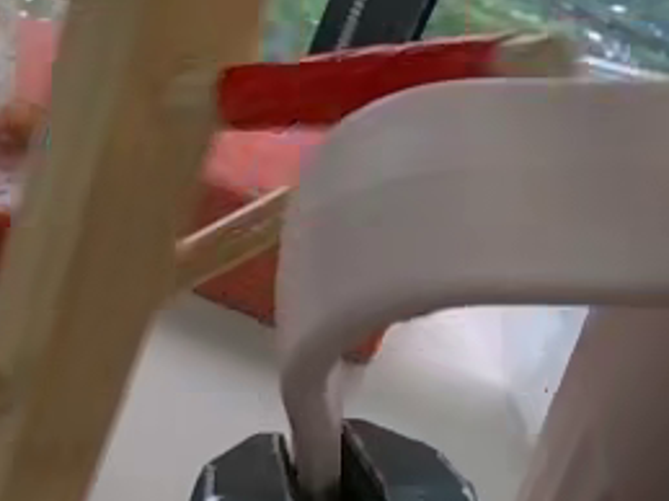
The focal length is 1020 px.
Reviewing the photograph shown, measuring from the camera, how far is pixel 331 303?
2.94 inches

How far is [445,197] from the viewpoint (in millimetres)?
76

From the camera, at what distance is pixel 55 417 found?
0.566 ft

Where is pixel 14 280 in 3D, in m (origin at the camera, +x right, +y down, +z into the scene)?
(-0.052, 0.005, 0.163)

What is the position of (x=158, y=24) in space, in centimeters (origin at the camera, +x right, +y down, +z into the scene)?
(-2.5, -3.1, 14.3)

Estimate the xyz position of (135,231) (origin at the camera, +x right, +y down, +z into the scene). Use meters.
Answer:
(-0.031, -0.003, 0.160)

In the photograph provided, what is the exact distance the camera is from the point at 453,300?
7.3 cm

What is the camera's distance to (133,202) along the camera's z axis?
6.15 inches

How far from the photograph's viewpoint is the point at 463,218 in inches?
2.96

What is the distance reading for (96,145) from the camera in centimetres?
14.7

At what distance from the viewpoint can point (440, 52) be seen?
10.7 centimetres

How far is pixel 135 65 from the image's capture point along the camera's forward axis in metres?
0.143
